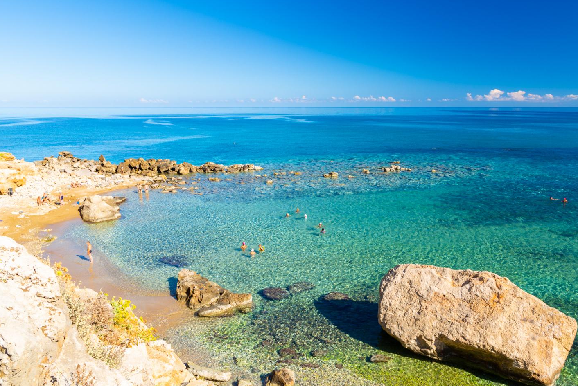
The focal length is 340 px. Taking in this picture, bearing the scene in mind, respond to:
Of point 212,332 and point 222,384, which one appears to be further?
point 212,332

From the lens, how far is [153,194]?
150ft

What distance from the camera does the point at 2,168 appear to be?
39137 millimetres

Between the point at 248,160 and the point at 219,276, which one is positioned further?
the point at 248,160

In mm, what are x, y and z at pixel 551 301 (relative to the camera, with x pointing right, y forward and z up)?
(15622, 20175, -6447)

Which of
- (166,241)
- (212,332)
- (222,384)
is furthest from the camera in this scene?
(166,241)

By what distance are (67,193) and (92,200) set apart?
35.2 feet

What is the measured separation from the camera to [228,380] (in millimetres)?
14002

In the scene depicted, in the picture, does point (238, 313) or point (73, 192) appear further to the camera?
point (73, 192)

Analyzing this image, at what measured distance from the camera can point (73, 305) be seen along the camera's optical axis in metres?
9.72

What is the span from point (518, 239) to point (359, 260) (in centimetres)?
1490

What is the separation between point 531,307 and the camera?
13.9m

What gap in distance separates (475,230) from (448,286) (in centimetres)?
1948

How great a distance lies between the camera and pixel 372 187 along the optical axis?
159 ft

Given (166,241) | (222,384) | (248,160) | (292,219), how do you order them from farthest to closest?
(248,160)
(292,219)
(166,241)
(222,384)

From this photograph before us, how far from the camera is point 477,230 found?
31.6 m

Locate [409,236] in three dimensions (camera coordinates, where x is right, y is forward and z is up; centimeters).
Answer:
(1069, 3028, -391)

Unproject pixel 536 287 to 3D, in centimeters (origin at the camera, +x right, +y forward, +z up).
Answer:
(1586, 2173, -607)

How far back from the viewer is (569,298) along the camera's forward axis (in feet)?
67.1

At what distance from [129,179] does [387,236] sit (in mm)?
40675

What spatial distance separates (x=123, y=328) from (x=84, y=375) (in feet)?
11.5

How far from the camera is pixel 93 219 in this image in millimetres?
34525

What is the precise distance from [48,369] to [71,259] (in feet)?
73.3
